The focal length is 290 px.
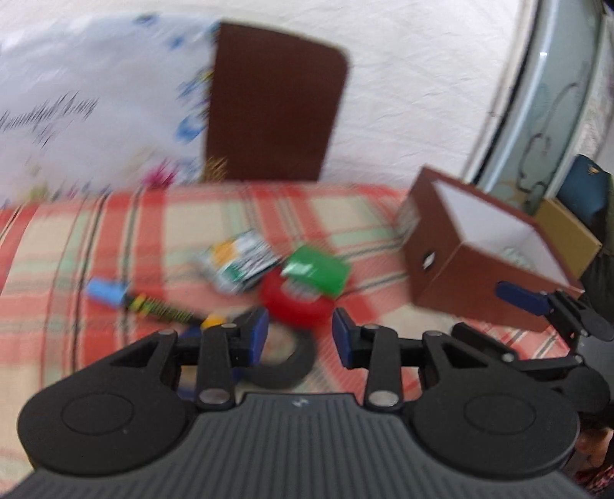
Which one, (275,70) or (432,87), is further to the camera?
(432,87)

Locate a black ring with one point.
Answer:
(284,369)

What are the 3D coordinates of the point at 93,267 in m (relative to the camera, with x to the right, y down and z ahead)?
(-0.197, 0.020, 0.223)

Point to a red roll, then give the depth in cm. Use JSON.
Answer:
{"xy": [296, 307], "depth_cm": 22.7}

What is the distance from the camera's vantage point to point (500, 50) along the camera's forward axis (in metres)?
0.43

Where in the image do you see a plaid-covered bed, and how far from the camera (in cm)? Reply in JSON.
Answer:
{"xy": [96, 238], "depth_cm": 25.0}

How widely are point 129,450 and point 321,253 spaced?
260mm

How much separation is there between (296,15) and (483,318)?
460 millimetres

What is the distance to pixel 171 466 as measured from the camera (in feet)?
0.12

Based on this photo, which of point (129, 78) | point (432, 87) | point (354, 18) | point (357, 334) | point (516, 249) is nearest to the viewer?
point (357, 334)

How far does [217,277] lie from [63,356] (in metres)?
0.15

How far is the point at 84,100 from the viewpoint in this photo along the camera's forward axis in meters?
0.24

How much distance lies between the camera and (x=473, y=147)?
614mm

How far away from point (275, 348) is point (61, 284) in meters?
0.21

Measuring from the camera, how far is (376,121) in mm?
464

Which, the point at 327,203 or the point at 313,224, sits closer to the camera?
the point at 313,224

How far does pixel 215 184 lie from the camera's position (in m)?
0.38

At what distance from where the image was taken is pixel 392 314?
279 millimetres

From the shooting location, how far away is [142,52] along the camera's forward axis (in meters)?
0.24

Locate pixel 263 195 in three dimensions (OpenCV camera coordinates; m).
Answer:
(-0.047, -0.067, 0.377)
